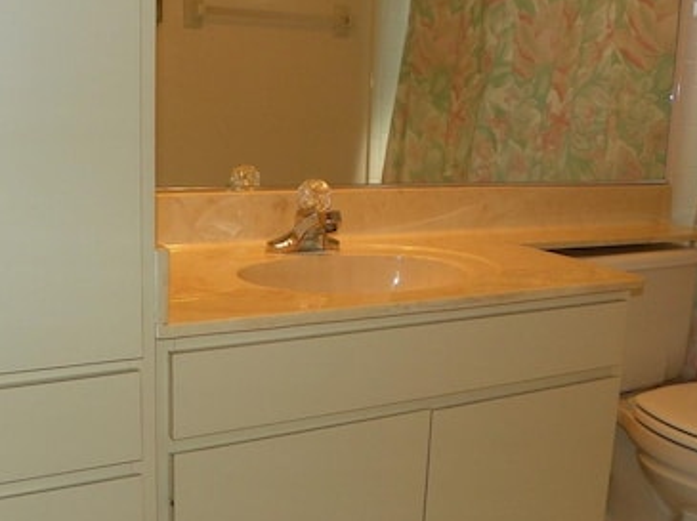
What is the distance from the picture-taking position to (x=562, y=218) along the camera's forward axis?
84.4 inches

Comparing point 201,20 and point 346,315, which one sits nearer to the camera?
point 346,315

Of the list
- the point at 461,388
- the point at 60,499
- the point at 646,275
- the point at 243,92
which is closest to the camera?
the point at 60,499

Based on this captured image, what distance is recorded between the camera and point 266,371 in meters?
1.21

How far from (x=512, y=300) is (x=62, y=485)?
0.75m

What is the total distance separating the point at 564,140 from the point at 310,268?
0.91 meters

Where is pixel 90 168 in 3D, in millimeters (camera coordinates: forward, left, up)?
(1034, 314, 111)

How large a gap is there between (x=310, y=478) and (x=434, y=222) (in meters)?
0.82

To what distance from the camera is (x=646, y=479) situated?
82.3 inches

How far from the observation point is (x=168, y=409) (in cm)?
115

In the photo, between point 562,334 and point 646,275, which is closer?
point 562,334

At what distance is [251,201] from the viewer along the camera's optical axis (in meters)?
1.69

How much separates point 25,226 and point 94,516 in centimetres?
40

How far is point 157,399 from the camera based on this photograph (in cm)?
114

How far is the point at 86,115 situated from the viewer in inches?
40.1

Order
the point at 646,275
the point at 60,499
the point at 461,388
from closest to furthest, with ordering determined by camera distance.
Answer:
1. the point at 60,499
2. the point at 461,388
3. the point at 646,275

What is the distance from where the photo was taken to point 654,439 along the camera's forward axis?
6.26ft

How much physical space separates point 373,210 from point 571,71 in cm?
72

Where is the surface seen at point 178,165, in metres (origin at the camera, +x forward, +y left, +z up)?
(1.64, 0.33, 0.18)

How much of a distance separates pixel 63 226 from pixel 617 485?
1650 millimetres

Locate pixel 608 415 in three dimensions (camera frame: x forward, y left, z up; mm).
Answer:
(1610, -485, -290)

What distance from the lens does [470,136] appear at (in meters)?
2.02

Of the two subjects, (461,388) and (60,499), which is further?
(461,388)
